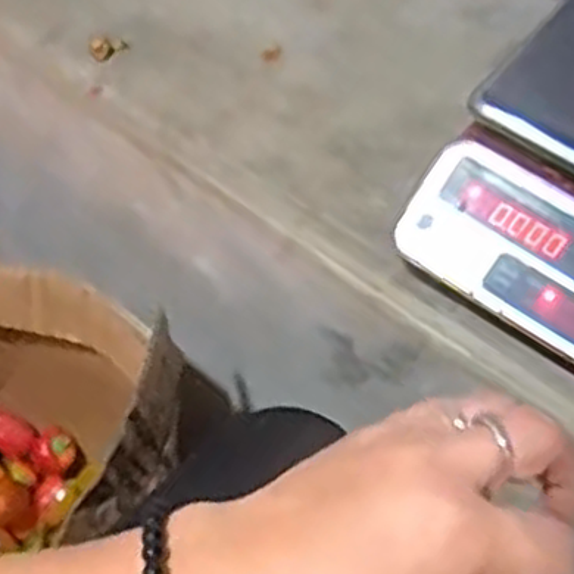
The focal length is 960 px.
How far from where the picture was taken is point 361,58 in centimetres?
78.6

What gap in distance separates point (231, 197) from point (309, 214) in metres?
0.06

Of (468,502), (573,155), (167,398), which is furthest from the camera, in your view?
(167,398)

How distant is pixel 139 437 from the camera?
0.64 metres

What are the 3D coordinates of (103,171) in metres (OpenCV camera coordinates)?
(-0.153, -0.097, 0.791)

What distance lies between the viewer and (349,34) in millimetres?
801

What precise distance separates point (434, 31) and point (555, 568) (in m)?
0.59

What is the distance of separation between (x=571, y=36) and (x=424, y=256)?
19.1 cm

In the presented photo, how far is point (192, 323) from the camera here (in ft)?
2.85

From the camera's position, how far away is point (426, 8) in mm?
824

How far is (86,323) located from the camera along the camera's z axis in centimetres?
77.7

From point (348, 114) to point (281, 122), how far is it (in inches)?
2.11

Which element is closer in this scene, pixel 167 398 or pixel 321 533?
pixel 321 533

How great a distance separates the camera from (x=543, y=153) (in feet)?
2.03

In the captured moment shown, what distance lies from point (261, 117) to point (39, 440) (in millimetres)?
449

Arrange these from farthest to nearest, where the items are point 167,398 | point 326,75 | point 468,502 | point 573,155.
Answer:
point 326,75
point 167,398
point 573,155
point 468,502

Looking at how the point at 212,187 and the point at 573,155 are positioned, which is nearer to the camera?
the point at 573,155

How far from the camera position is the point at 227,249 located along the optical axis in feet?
2.45

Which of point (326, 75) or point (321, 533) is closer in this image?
point (321, 533)

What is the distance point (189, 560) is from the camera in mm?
312

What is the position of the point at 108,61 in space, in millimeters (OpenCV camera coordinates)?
(-143, -181, 753)

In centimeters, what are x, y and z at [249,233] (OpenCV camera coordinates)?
(-2.8, -4.0, 71.6)

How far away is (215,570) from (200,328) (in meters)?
0.57
